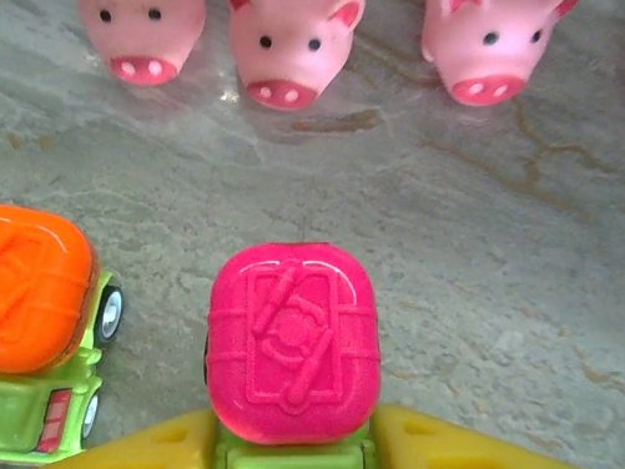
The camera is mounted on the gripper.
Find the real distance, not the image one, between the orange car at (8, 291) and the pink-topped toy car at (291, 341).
5.0cm
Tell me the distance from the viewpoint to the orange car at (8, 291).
7.9cm
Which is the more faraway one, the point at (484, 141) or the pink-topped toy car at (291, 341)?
the point at (484, 141)
